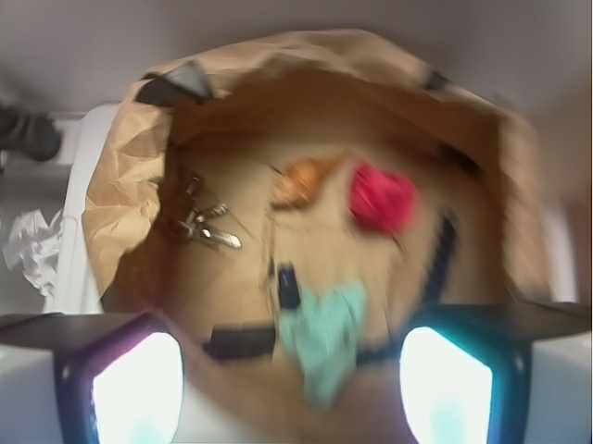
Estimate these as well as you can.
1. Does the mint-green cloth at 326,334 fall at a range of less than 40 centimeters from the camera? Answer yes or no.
Yes.
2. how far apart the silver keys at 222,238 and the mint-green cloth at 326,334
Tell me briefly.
Around 11.2 centimeters.
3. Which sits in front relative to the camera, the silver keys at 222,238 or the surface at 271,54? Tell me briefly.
Looks like the surface at 271,54.
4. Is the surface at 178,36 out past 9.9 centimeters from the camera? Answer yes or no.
Yes.
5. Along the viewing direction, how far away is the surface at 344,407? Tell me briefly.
The surface at 344,407 sits about 22.3 centimeters away.
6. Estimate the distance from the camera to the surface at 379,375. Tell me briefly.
About 22.8 centimeters.
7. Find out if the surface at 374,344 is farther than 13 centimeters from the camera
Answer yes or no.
Yes.
